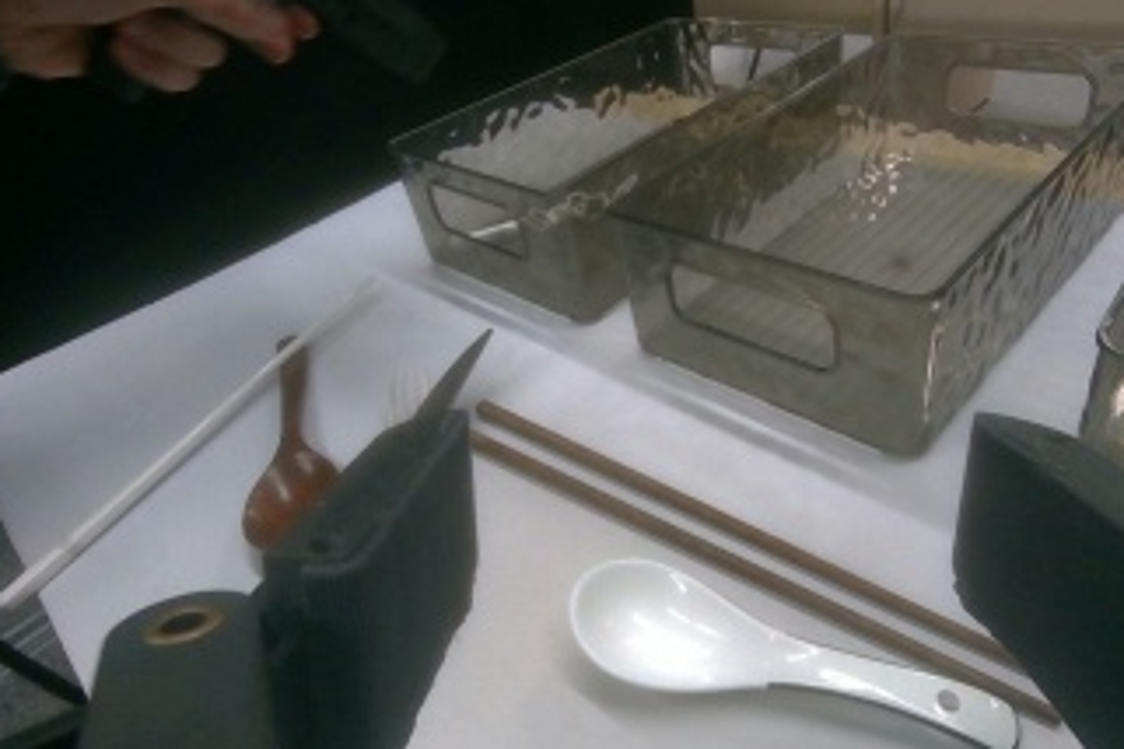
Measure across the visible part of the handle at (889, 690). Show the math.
True size ≈ 6.5 cm
Opposite edges: (785, 658), (1015, 730)
Size in the image = √((1015 − 785)² + (730 − 658)²) = 241 px
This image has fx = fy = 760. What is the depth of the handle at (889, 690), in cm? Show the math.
Distance from the camera = focal length × true size / size in the image = 760 × 6.5 / 241 = 20.5 cm
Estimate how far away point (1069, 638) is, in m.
0.083
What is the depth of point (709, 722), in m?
0.232
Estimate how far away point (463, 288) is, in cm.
45.6
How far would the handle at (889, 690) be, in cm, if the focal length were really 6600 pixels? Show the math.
Distance from the camera = focal length × true size / size in the image = 6600 × 6.5 / 241 = 178.0 cm
